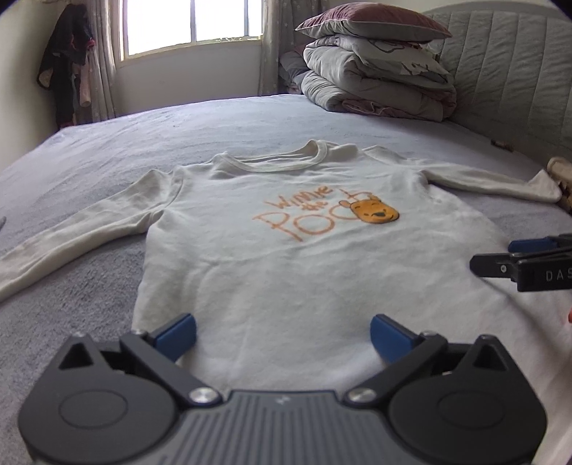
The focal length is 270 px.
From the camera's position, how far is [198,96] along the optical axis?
2182 millimetres

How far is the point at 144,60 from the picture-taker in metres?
1.85

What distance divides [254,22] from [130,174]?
2541mm

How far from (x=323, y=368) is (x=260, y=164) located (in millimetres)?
312

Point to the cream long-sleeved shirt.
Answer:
(293, 258)

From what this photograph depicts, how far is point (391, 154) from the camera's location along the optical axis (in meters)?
0.41

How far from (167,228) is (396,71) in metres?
0.89

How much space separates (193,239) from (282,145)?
0.32 metres

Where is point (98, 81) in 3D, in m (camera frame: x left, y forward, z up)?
(1.590, 1.643, 1.345)

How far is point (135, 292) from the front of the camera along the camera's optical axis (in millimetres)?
174

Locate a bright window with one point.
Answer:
[191, 22]

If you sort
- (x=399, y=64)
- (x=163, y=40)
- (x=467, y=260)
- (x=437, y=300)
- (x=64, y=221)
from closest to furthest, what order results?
(x=437, y=300) < (x=467, y=260) < (x=64, y=221) < (x=399, y=64) < (x=163, y=40)

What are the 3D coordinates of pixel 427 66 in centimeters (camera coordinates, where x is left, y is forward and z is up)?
(-49.7, 72.8, 59.7)

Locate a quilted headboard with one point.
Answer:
[510, 80]

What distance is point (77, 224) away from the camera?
0.25 metres

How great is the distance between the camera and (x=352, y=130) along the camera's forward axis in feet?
1.98

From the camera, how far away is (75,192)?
344 mm

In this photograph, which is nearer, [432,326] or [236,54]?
[432,326]

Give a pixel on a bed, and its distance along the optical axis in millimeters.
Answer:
[249,119], 744 millimeters

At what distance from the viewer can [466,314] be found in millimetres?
148

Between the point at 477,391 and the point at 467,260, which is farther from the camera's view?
the point at 467,260

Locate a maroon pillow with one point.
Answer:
[369,25]
